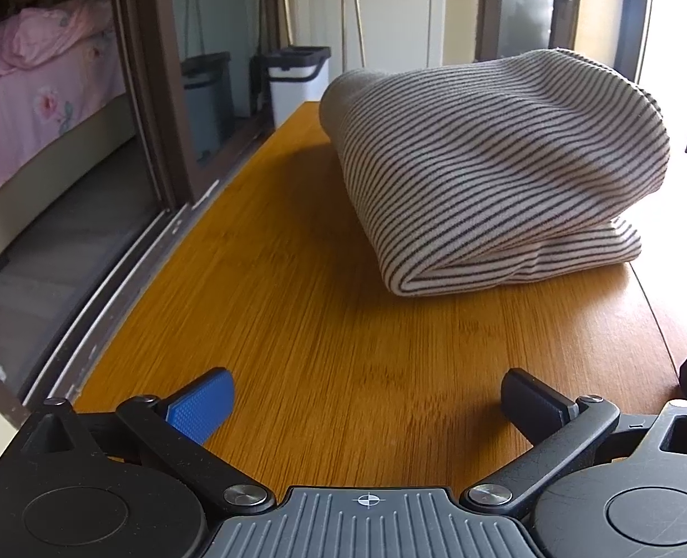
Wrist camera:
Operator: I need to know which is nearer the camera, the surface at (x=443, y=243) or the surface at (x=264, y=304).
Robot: the surface at (x=443, y=243)
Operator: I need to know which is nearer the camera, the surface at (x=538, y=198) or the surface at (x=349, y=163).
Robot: the surface at (x=538, y=198)
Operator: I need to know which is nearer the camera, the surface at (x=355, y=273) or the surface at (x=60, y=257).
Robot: the surface at (x=355, y=273)
